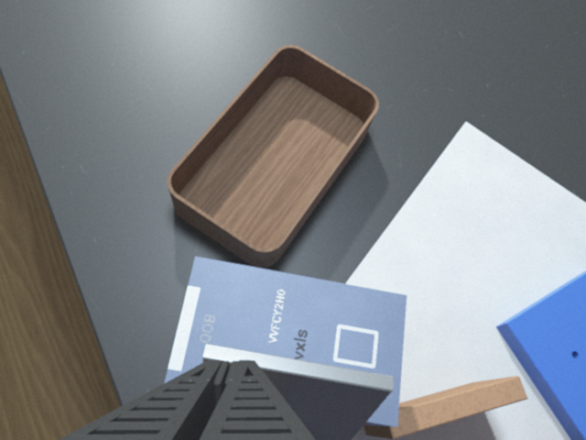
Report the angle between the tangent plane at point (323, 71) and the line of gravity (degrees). ~1 deg
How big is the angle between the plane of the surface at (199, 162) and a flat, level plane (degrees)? ~89 deg
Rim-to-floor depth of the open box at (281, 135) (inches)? ~1.4 inches
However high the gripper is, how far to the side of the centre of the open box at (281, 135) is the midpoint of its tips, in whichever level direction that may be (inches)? ~6.6 inches
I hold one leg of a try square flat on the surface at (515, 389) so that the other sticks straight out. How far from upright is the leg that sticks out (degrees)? ~0 deg
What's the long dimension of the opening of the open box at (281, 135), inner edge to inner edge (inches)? ~5.8 inches
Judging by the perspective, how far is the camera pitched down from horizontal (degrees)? ~68 deg
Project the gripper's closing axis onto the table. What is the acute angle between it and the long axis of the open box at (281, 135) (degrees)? ~56 deg
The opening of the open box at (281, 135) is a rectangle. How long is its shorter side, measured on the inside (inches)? ~3.3 inches
